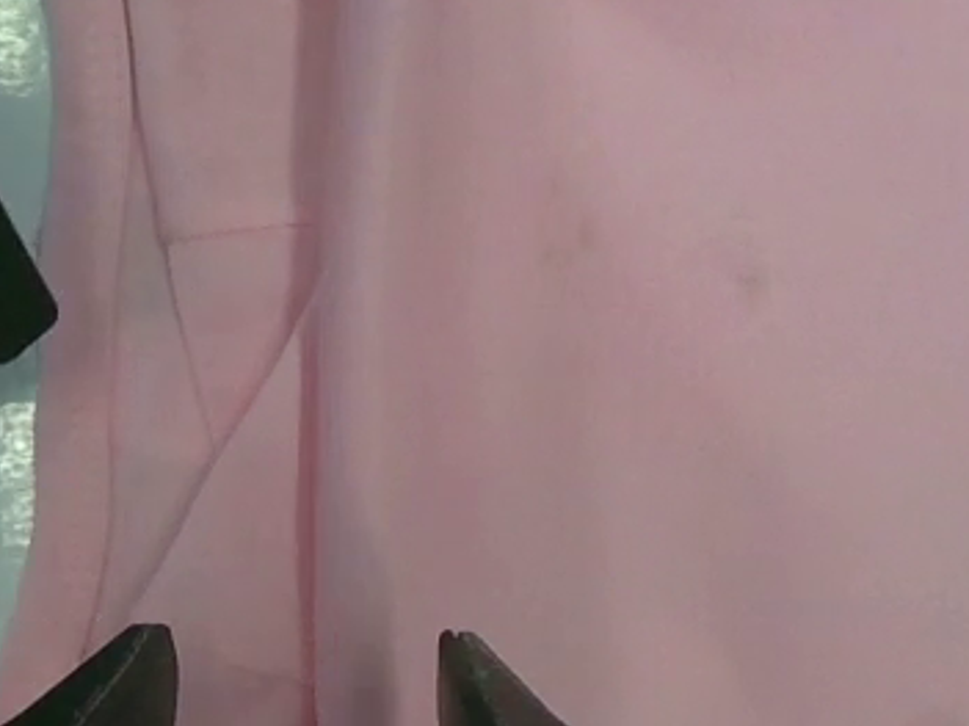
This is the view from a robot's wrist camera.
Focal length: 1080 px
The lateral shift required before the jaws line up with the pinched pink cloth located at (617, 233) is 0.053 m to the right.
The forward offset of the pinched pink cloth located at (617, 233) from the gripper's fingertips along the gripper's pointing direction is 0.076 m.
